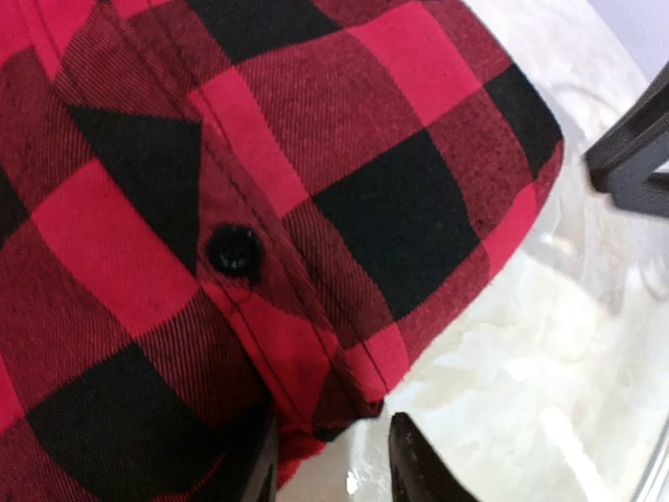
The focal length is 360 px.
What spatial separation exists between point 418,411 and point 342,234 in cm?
7.6

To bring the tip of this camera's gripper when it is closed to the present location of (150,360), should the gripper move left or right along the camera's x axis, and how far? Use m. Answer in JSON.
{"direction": "left", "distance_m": 0.041}

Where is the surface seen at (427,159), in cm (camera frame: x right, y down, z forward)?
(2.7, -2.4, 9.6)

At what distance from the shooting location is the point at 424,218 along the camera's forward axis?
93 mm

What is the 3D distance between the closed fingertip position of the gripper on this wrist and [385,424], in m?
0.028

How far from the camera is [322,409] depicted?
0.085m

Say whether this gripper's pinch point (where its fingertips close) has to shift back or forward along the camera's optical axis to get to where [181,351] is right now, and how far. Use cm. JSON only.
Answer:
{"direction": "back", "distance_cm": 2.0}

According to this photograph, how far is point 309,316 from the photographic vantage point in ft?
0.262

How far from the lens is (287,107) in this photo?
0.272ft

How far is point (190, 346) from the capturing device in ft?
0.240

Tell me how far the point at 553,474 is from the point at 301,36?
21.2cm

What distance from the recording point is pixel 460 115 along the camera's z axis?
10.4cm

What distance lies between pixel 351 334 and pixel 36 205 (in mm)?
83

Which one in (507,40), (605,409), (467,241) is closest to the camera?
(467,241)

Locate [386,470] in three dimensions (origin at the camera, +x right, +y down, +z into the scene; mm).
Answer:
(19, 80, 108)

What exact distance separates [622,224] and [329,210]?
0.696ft

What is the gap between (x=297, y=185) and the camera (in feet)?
0.269

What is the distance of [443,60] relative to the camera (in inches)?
4.22

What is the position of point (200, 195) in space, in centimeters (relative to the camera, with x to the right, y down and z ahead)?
(-2.9, -1.1, 7.4)

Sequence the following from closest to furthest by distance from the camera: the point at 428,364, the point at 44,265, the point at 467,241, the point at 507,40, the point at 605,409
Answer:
1. the point at 44,265
2. the point at 467,241
3. the point at 428,364
4. the point at 605,409
5. the point at 507,40

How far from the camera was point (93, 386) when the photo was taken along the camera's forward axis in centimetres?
6.5

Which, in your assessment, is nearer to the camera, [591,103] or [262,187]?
[262,187]

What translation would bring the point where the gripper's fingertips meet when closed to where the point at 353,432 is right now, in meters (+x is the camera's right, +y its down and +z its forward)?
(0.007, 0.010, 0.016)

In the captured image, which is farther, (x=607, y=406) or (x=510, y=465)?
(x=607, y=406)

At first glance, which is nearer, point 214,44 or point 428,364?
point 214,44

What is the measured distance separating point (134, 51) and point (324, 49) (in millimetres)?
52
